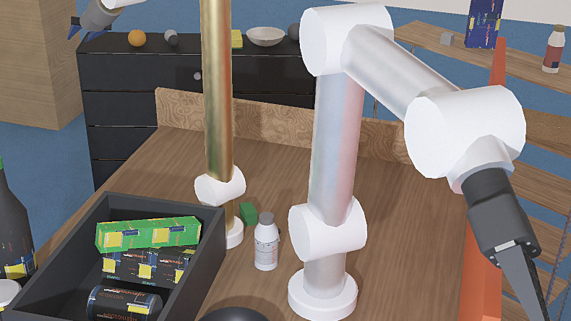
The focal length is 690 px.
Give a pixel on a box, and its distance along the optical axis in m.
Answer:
(149,264), 1.304 m

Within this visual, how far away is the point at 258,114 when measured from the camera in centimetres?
186.1

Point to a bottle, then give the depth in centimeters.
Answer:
(266, 242), 137.9 centimeters

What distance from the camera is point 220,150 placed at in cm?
136.8

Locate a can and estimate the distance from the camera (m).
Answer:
[123,307], 1.225 m

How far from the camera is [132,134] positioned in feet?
8.627

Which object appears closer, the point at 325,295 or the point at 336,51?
the point at 336,51

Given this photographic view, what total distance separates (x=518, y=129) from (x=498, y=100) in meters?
0.042

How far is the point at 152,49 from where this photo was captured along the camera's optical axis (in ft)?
8.199

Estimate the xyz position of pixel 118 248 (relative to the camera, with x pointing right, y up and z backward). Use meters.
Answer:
(-0.313, -0.165, -1.297)

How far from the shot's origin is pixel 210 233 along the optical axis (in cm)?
131.9

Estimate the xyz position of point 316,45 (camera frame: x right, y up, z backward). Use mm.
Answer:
(47, 170, -1023)

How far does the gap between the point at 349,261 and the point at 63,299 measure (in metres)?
0.573

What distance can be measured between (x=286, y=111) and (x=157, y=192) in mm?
411

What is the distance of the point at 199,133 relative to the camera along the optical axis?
6.326 feet

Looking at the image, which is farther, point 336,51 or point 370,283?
point 370,283

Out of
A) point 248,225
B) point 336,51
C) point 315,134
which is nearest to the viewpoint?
point 336,51

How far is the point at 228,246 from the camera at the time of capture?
1.466 metres

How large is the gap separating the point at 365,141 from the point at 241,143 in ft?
1.107

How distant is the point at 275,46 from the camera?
2.556m
